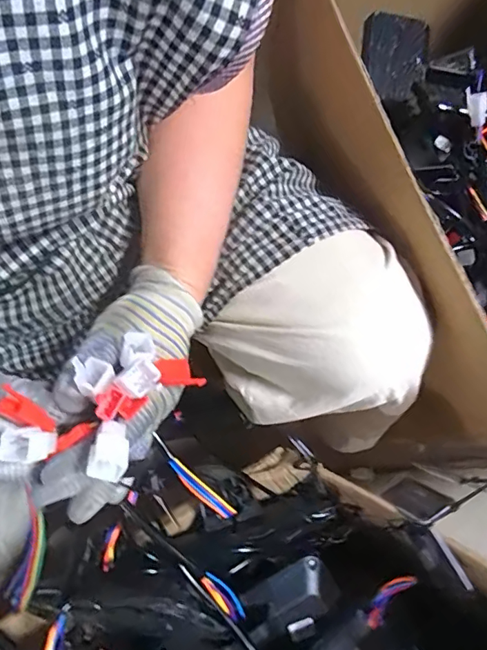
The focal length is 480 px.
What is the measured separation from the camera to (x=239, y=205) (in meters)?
0.379

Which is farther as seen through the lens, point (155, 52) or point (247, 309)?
point (247, 309)

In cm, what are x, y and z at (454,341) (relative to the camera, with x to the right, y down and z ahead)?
(15.3, 1.2, 34.6)

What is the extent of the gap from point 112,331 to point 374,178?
0.233 metres

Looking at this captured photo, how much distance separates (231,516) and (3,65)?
1.143 feet

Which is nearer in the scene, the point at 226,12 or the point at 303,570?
the point at 226,12

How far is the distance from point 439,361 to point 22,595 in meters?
0.377

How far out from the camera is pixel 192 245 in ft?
1.144

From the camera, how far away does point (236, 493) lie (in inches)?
15.91

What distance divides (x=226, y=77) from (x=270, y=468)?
30.0 cm

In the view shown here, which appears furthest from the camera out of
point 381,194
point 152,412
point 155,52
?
point 381,194

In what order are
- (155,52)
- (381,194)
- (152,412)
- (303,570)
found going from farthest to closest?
(303,570) → (381,194) → (152,412) → (155,52)

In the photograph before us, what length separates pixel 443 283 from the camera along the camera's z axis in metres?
0.336

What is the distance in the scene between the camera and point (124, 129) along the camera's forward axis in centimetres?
27.0

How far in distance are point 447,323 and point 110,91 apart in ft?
0.883

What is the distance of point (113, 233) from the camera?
373 mm

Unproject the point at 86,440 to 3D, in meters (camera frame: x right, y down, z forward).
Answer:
(-0.091, 0.067, 0.275)

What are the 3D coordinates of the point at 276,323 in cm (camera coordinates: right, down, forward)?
(2.4, -0.1, 34.9)

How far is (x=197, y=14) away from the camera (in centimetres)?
21.4

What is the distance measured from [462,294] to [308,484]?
19.6 cm

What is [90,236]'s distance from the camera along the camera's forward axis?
0.359 metres

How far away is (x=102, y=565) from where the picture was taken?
1.243 feet

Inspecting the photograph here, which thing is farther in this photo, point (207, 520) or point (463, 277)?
point (207, 520)
